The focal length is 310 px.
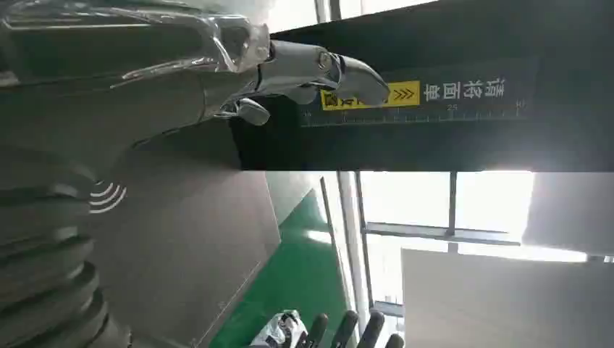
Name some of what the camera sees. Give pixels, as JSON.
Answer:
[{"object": "black column", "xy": [449, 109]}]

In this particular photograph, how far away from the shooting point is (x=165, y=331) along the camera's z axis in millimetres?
278

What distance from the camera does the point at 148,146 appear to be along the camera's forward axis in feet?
0.892
